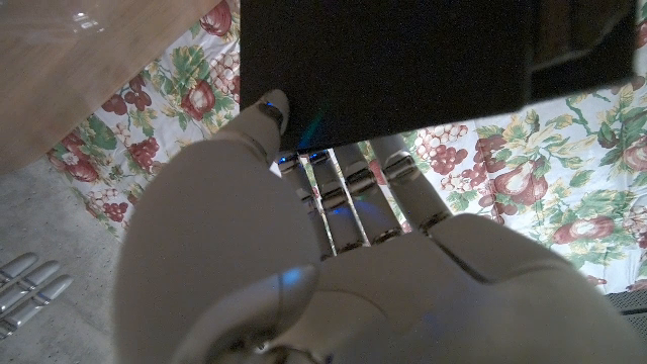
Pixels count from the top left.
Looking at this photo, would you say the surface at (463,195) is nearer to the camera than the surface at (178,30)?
no
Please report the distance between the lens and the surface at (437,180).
47.1 centimetres
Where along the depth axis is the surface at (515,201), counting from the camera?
45.7 centimetres
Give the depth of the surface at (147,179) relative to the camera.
60.3 centimetres
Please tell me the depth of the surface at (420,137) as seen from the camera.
42.9 centimetres
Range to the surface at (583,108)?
36.3 centimetres
